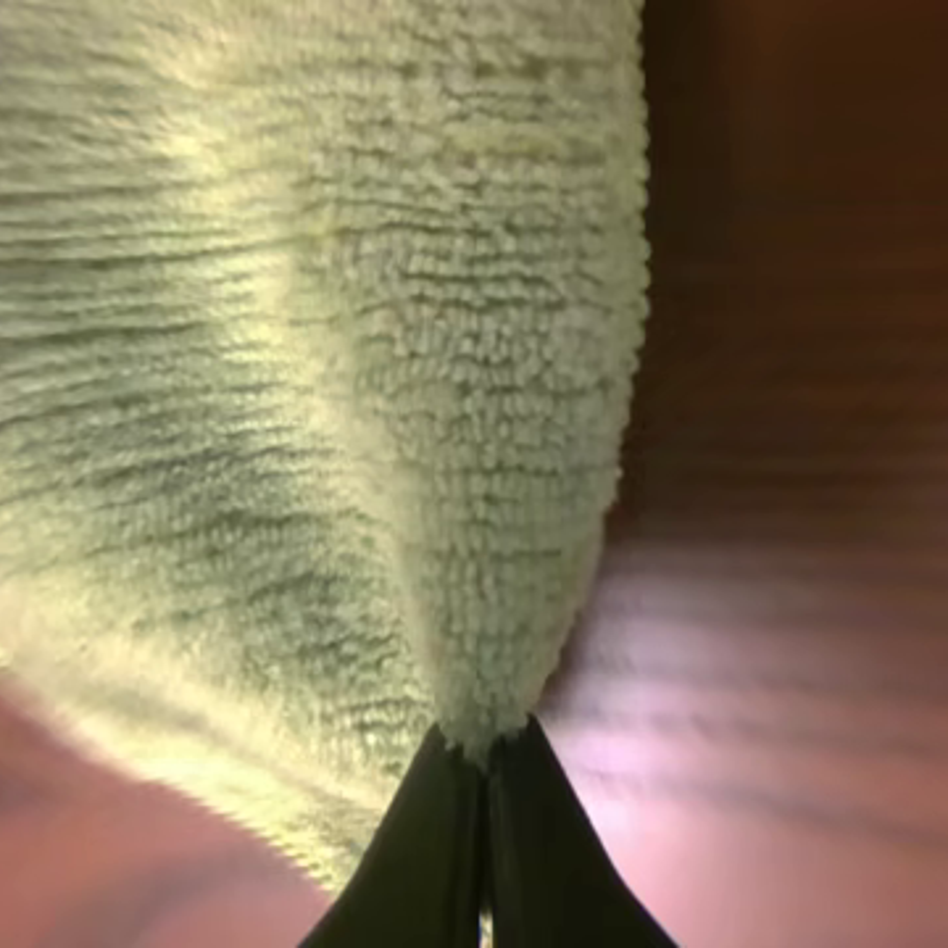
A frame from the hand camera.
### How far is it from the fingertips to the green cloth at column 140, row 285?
About 0.082 meters

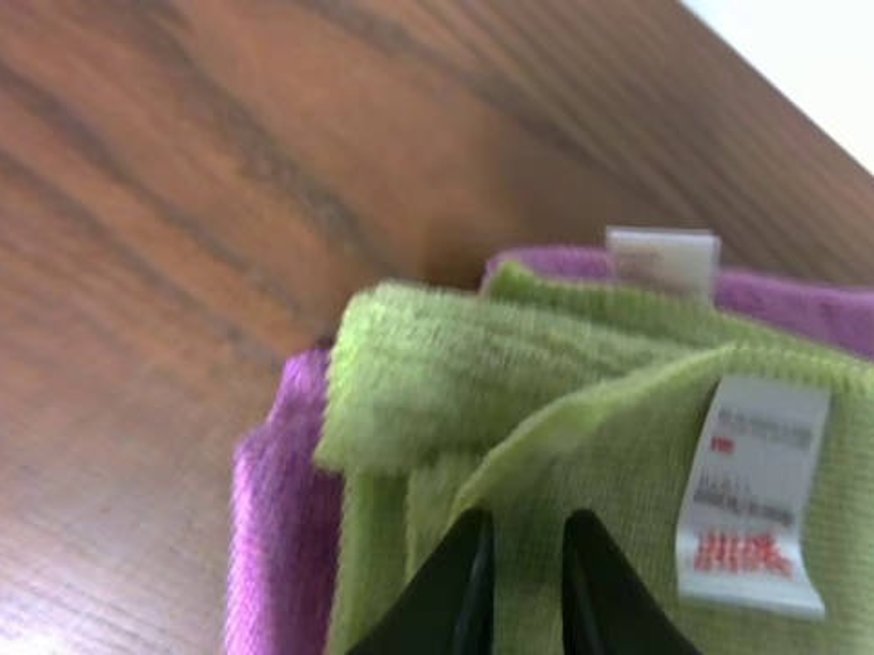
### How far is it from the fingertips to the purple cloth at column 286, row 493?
About 0.052 meters

